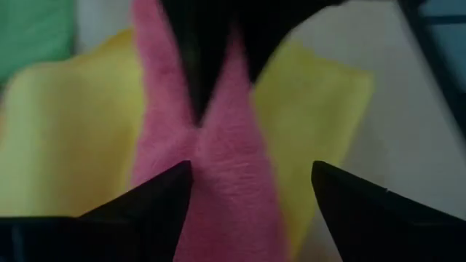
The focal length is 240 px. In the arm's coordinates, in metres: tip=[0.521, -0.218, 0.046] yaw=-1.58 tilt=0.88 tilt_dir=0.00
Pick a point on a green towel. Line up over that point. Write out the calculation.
Green towel: at (36, 20)
Going straight down, the gripper lands at: (256, 174)
Gap right in the picture ≈ -0.184 m
Gap up in the picture ≈ 0.151 m
Picture right, in the arm's axes = (cos(yaw), sin(yaw)) = (cos(-1.58), sin(-1.58)) = (-0.009, -1.000)
Picture up, in the arm's axes = (-sin(yaw), cos(yaw)) = (1.000, -0.009)
Move = gap right * picture right + gap up * picture up = -0.184 * (-0.009, -1.000) + 0.151 * (1.000, -0.009) = (0.153, 0.183) m
Goal = tip + move = (0.521, -0.218) + (0.153, 0.183) = (0.674, -0.035) m
Length of the move = sqrt(0.153^2 + 0.183^2) = 0.239 m
Already lined up (within 0.02 m)? 0.239 >= 0.02, so no
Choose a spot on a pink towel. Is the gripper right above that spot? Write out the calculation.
Pink towel: at (231, 233)
Going straight down, the gripper lands at: (256, 174)
Gap right in the picture ≈ -0.013 m
Gap up in the picture ≈ -0.023 m
Picture right, in the arm's axes = (cos(yaw), sin(yaw)) = (cos(-1.58), sin(-1.58)) = (-0.009, -1.000)
Picture up, in the arm's axes = (-sin(yaw), cos(yaw)) = (1.000, -0.009)
Move = gap right * picture right + gap up * picture up = -0.013 * (-0.009, -1.000) + (-0.023) * (1.000, -0.009) = (-0.023, 0.013) m
Goal = tip + move = (0.521, -0.218) + (-0.023, 0.013) = (0.498, -0.205) m
Length of the move = sqrt((-0.023)^2 + 0.013^2) = 0.026 m
Lined up (within 0.02 m)? 0.026 >= 0.02, so no
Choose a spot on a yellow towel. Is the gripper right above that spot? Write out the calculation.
Yellow towel: at (311, 95)
Going straight down, the gripper lands at: (256, 174)
Gap right in the picture ≈ 0.044 m
Gap up in the picture ≈ 0.071 m
Picture right, in the arm's axes = (cos(yaw), sin(yaw)) = (cos(-1.58), sin(-1.58)) = (-0.009, -1.000)
Picture up, in the arm's axes = (-sin(yaw), cos(yaw)) = (1.000, -0.009)
Move = gap right * picture right + gap up * picture up = 0.044 * (-0.009, -1.000) + 0.071 * (1.000, -0.009) = (0.071, -0.045) m
Goal = tip + move = (0.521, -0.218) + (0.071, -0.045) = (0.592, -0.263) m
Length of the move = sqrt(0.071^2 + (-0.045)^2) = 0.084 m
Lined up (within 0.02 m)? 0.084 >= 0.02, so no
